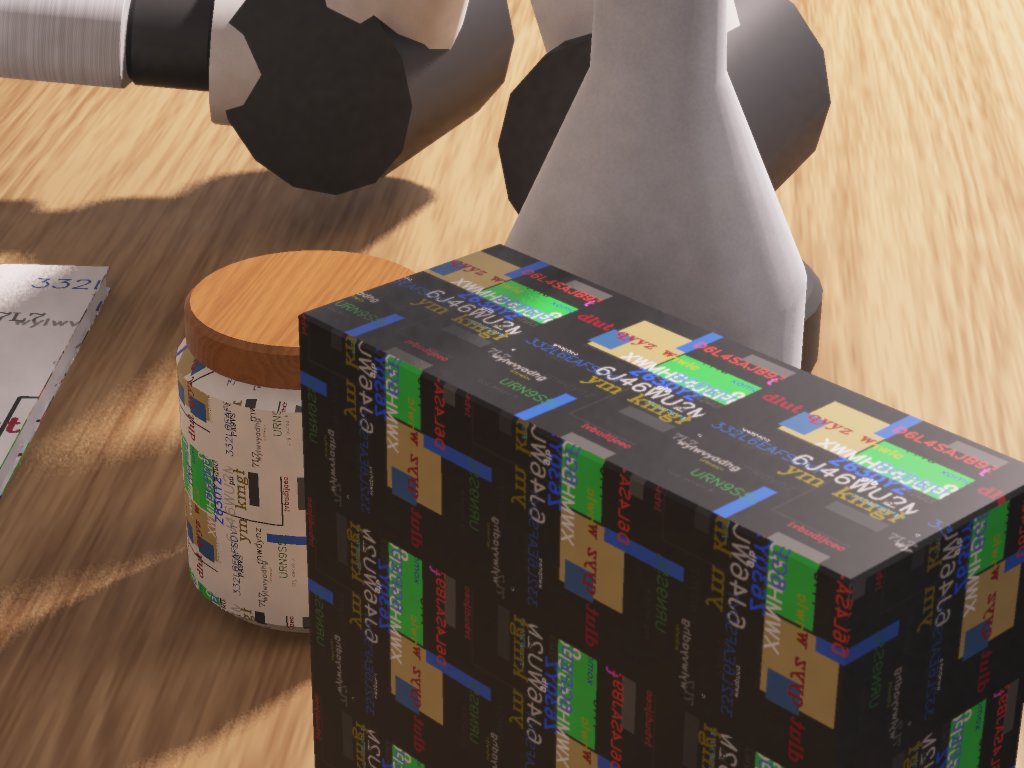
| the spot at (436, 321) distance to camera | 46.8 centimeters |
| distant one of the spot at (597, 420), the spot at (195, 99) | the spot at (195, 99) |
| deeper of the spot at (779, 192) and the spot at (217, 408) | the spot at (779, 192) |
| the spot at (136, 87) z-depth | 125.3 centimeters |
| viewer distance to the spot at (433, 135) | 105.4 centimeters |
